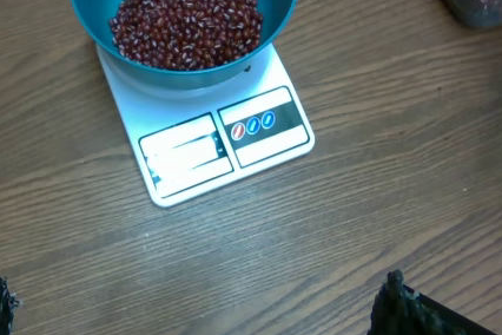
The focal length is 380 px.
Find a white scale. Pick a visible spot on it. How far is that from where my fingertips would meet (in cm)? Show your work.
Where the fingertips would meet: at (194, 299), depth ≈ 9.5 cm
White scale: at (213, 133), depth ≈ 33.0 cm
Ahead = object depth − fingertip depth = 33.0 − 9.5 = 23.5 cm
Right of the fingertips ≈ 1.4 cm
Down from the fingertips ≈ -5.9 cm
Straight-line distance = √(ahead² + right² + down²) = √(23.5² + 1.4² + (-5.9)²) = 24.3 cm
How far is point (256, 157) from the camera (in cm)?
33.1
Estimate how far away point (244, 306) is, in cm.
31.3
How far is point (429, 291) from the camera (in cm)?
31.9
